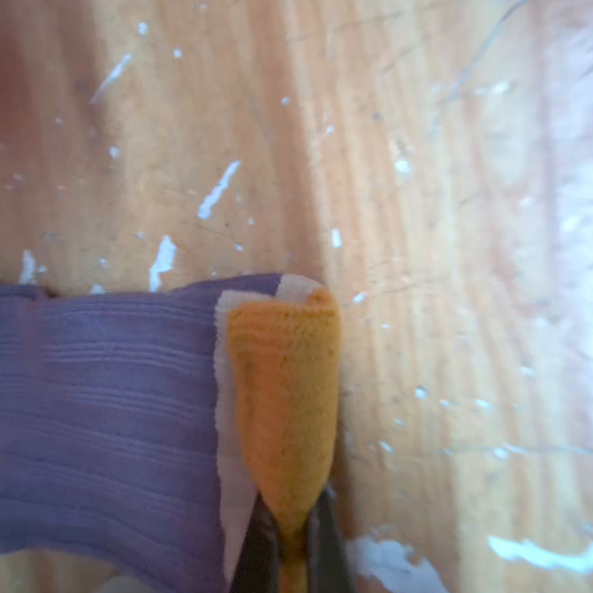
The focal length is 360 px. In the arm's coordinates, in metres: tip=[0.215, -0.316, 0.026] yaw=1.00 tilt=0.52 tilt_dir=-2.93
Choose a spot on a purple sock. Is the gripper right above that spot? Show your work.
Purple sock: pixel (98, 392)
Spot straight below the gripper: (299, 482)
Error right in the image ≈ -0.074 m
Error up in the image ≈ 0.018 m
Image right, in the arm's axes = (cos(yaw), sin(yaw)) = (cos(1.00), sin(1.00)) = (0.540, 0.841)
Image up, in the arm's axes = (-sin(yaw), cos(yaw)) = (-0.841, 0.540)
Move = error right · image right + error up · image up = -0.074 · (0.540, 0.841) + 0.018 · (-0.841, 0.540) = (-0.055, -0.053) m
New position = tip + move = (0.215, -0.316) + (-0.055, -0.053) = (0.160, -0.369) m
Length of the move = √((-0.055)² + (-0.053)²) = 0.076 m
Lined up (within 0.02 m)? 0.076 ≥ 0.02, so no
